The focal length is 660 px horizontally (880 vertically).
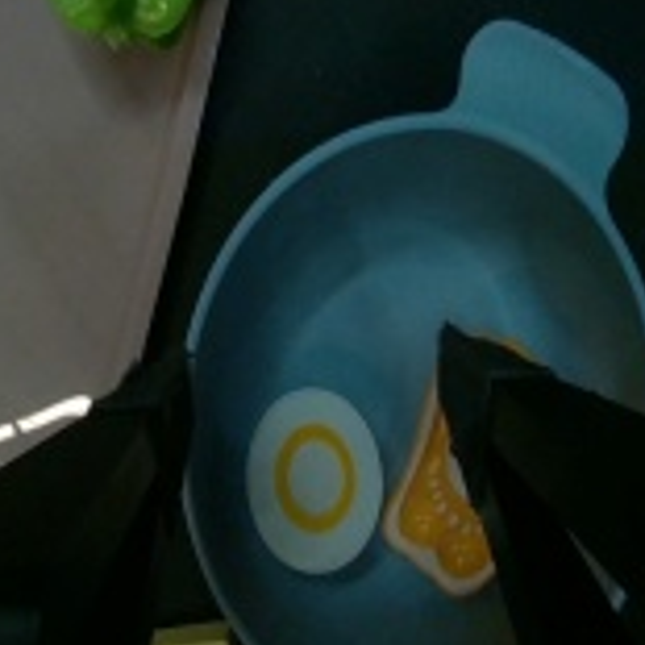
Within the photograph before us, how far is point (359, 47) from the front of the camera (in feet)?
0.648

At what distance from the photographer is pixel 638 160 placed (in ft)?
0.668

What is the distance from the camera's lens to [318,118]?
7.91 inches

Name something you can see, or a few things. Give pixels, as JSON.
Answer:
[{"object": "fried egg", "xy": [305, 463]}, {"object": "blue pan", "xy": [522, 247]}]

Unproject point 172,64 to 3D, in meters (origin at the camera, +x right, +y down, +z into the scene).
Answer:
(-0.045, -0.059, 0.194)

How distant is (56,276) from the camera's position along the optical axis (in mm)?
206

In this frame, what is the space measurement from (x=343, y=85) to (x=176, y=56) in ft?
0.167

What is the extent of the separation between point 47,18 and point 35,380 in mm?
87

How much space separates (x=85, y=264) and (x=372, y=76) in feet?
0.330

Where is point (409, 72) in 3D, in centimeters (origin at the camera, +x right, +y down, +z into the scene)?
(2.6, -5.7, 19.9)

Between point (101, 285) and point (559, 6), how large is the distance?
155 mm

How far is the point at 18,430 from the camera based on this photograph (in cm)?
21.6

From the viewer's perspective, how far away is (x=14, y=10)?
19.3 centimetres

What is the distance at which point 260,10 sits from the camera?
0.196m

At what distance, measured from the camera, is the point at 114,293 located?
0.676 ft
